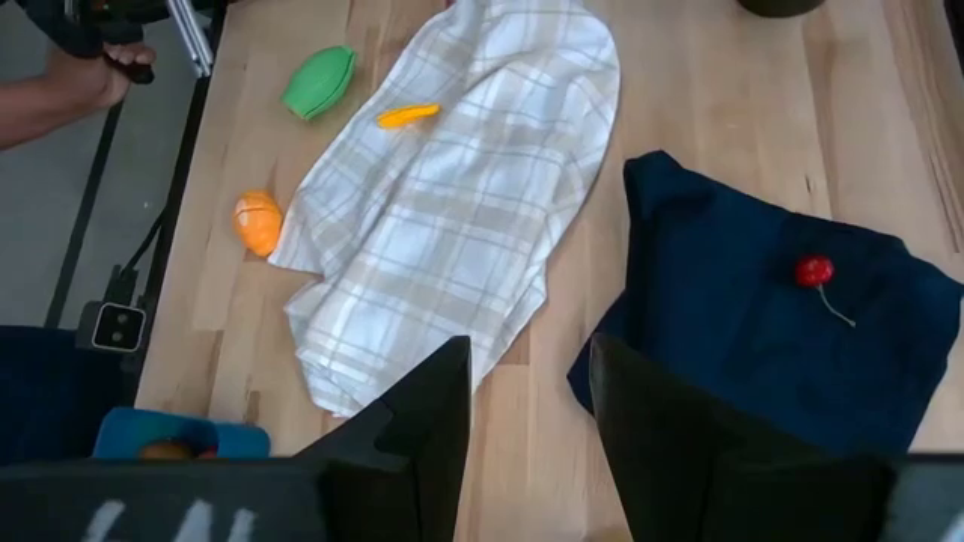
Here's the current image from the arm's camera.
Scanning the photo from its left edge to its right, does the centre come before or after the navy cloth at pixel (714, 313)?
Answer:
before
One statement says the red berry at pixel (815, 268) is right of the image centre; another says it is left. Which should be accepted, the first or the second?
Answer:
the first
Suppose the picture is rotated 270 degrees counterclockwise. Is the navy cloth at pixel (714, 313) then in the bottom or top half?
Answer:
bottom
